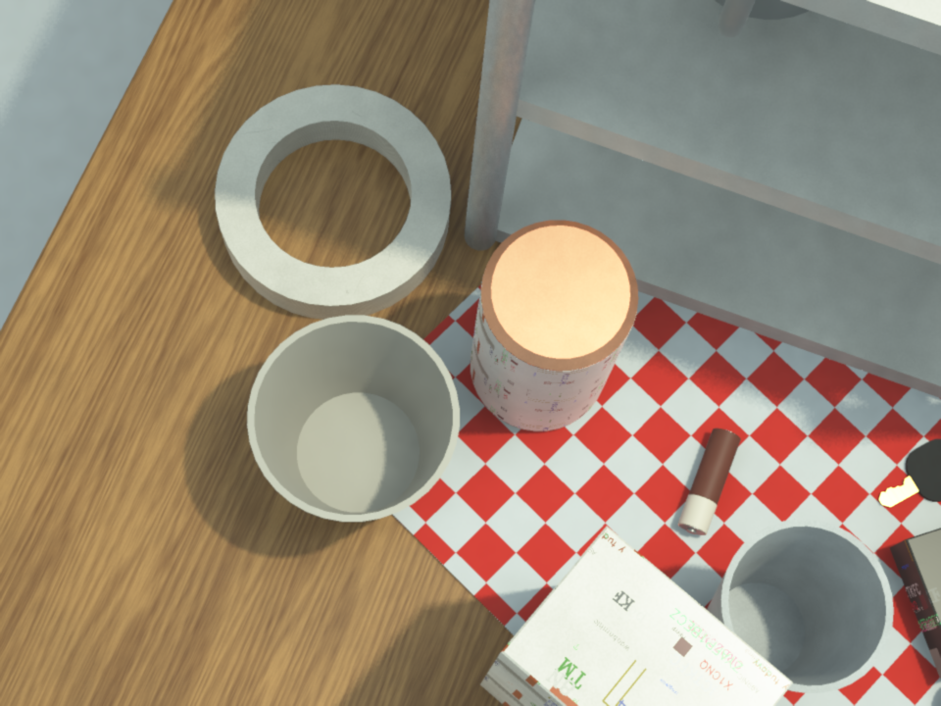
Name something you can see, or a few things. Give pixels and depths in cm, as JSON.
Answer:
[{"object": "cup", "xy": [353, 418], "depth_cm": 78.7}]

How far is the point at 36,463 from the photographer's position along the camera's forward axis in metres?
0.782

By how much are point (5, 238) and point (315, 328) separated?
2.663 feet

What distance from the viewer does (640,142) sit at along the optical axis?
65.3 cm

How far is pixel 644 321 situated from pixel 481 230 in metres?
0.093

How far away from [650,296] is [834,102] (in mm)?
179

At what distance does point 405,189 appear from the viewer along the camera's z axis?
0.826 metres

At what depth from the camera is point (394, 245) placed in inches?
31.20

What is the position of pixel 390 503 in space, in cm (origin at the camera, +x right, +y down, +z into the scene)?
(-3.7, 7.0, 77.1)

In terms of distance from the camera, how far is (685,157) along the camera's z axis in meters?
0.651

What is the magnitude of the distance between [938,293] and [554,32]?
25.9 centimetres

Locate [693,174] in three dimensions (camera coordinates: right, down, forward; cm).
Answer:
(9.0, -7.2, 66.3)

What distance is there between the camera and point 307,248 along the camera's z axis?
2.676 ft

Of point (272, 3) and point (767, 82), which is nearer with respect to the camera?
point (767, 82)

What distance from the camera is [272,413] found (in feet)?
2.418

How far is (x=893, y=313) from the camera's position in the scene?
79.9 centimetres

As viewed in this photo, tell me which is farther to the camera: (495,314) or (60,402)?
(60,402)

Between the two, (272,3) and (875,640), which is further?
(272,3)
